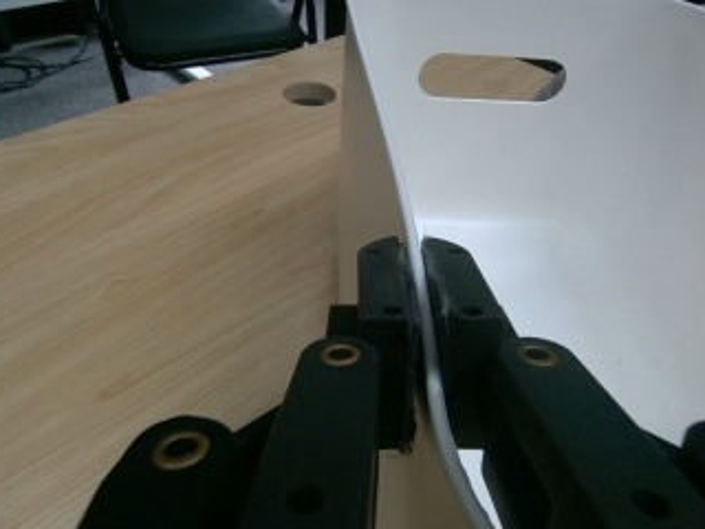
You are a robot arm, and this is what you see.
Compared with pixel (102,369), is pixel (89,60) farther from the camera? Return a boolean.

true

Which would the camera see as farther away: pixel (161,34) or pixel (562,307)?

pixel (161,34)

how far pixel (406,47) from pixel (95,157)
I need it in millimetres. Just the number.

244

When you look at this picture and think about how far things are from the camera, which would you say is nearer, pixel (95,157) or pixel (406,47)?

pixel (406,47)

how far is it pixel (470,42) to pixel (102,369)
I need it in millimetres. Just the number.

251

